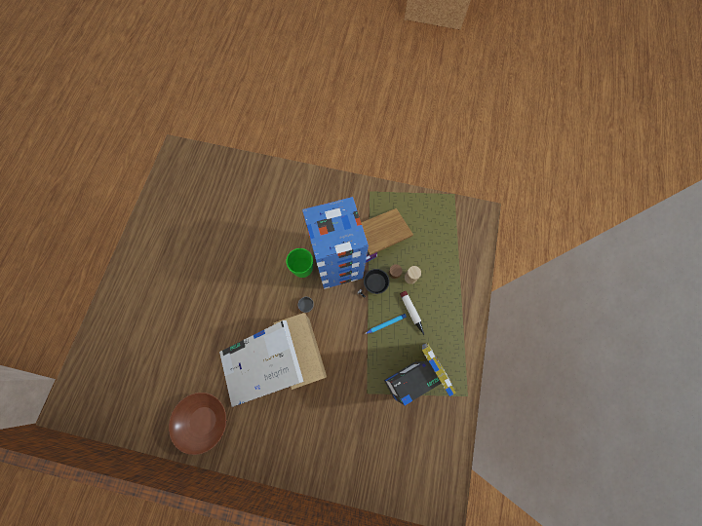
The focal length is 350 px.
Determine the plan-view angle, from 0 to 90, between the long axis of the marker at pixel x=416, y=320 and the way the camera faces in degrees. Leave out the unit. 26
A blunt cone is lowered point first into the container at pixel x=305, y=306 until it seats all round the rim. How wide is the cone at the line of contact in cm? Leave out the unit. 3.5
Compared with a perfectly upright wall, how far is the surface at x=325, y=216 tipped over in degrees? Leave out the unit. 90
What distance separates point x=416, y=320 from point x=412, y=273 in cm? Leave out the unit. 11.2
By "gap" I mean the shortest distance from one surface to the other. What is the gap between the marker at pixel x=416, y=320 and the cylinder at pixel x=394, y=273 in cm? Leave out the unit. 3.8
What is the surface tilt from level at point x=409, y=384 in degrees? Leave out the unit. 0
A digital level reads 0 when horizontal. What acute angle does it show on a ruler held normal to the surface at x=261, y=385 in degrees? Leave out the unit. 54
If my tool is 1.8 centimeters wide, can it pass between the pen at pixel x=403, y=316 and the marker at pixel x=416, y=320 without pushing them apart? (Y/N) N
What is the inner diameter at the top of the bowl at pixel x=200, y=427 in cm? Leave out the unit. 11.9
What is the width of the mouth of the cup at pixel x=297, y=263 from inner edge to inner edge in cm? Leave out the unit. 5.7
